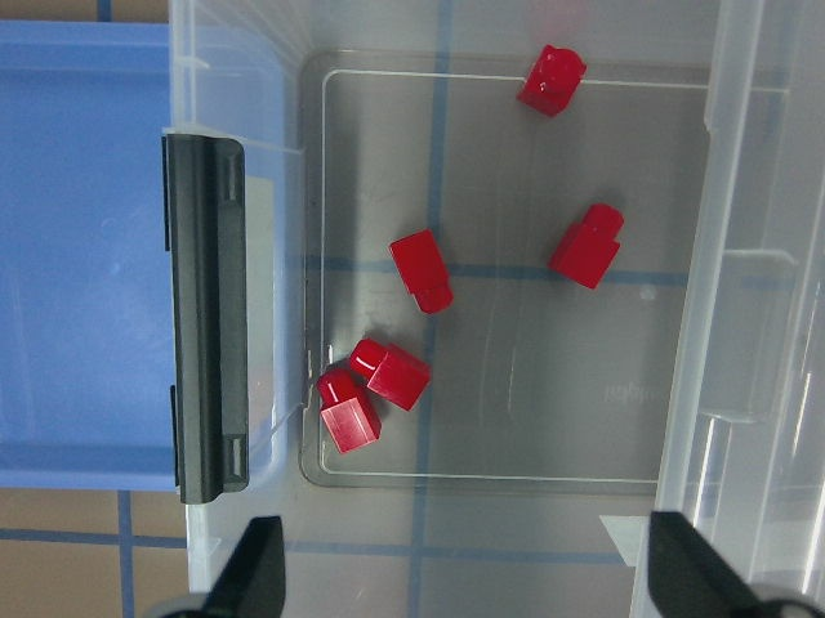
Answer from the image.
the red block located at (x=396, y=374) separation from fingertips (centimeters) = 26.2
